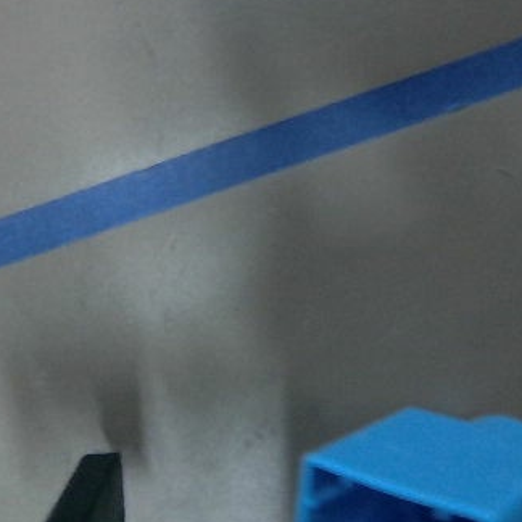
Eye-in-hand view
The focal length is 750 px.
The gap between the jaw tips and the brick at [429, 493] is about 30 mm.
